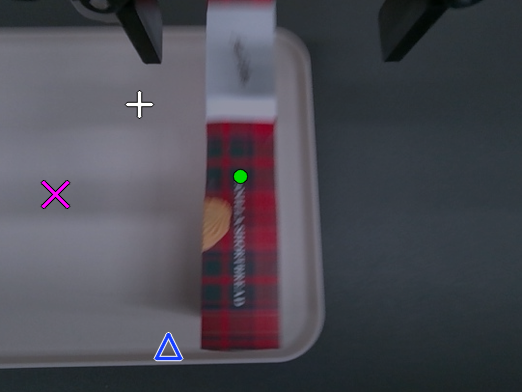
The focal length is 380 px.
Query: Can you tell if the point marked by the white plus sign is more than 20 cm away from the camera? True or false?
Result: True.
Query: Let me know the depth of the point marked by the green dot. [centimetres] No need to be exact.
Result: 20 cm.
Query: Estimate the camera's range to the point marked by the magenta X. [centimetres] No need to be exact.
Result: 29 cm.
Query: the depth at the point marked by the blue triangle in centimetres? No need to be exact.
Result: 28 cm.
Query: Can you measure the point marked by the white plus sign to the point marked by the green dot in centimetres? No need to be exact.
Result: 15 cm.
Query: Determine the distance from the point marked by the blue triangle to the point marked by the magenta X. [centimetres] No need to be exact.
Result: 15 cm.
